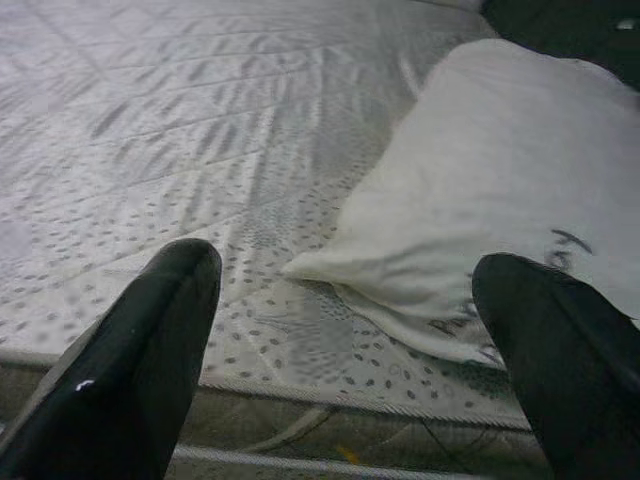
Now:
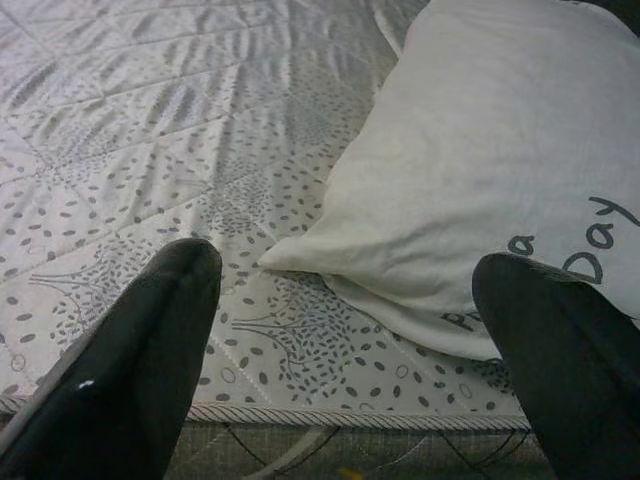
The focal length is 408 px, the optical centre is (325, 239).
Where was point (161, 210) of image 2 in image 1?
[204, 225]
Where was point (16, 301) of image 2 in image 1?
[92, 288]
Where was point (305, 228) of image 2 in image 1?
[321, 246]
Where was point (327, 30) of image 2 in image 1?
[355, 76]
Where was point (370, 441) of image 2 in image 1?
[362, 422]
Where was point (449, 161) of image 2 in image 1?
[439, 196]
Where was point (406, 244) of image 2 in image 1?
[399, 260]
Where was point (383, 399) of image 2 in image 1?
[376, 389]
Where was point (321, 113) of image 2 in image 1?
[344, 150]
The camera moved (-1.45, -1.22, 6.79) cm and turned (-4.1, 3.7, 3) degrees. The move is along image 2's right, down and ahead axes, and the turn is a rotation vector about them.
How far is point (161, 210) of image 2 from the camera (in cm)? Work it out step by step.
Same point in image 1: (204, 225)
Lens distortion: small
With the camera's turn undone = (204, 225) rotated by (4.1, -3.7, -3) degrees = (173, 202)
Disparity in x = 173 - 161 = 12 px
Pixels from centre = 173 - 325 = -152 px
Depth = (focal length * move right - pixels from centre * move ahead) / disparity = (408 * (-1.45) - (-152) * 6.79) / 12 = (-591.6 - (-1032.08)) / 12 = 440.48 / 12 = 36.7 cm
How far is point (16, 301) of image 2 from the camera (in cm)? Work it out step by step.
Same point in image 1: (92, 288)
Lens distortion: small
With the camera's turn undone = (92, 288) rotated by (4.1, -3.7, -3) degrees = (60, 273)
Disparity in x = 60 - 16 = 44 px
Pixels from centre = 60 - 325 = -265 px
Depth = (focal length * move right - pixels from centre * move ahead) / disparity = (408 * (-1.45) - (-265) * 6.79) / 44 = (-591.6 - (-1799.35)) / 44 = 1207.75 / 44 = 27.4 cm
